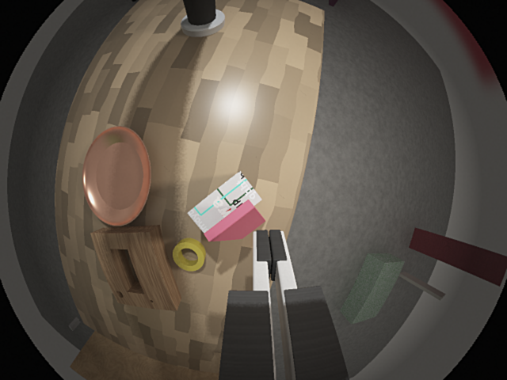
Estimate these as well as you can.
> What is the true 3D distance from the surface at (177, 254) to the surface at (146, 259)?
~5.1 centimetres.
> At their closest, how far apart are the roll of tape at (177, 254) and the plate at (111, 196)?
~7.5 centimetres.
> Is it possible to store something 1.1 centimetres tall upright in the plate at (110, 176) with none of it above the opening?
Yes.
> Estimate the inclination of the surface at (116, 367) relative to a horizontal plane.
~90°.
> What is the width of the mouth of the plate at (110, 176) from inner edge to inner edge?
~16.2 centimetres.
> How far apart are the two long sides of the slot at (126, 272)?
~4.1 centimetres.
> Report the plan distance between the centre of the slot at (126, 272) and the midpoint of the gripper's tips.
~23.5 centimetres.
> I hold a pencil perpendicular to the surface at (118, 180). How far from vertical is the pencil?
~0°.
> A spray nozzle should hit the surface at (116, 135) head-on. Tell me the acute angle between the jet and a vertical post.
~33°.
